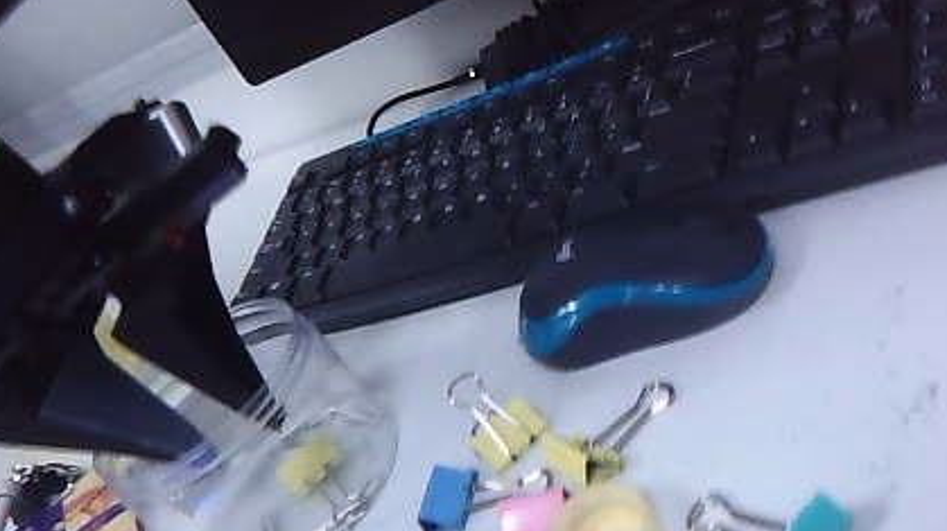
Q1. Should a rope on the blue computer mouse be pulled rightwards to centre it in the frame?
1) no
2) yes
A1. 1

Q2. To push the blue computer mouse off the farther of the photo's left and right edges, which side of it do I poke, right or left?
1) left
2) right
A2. 2

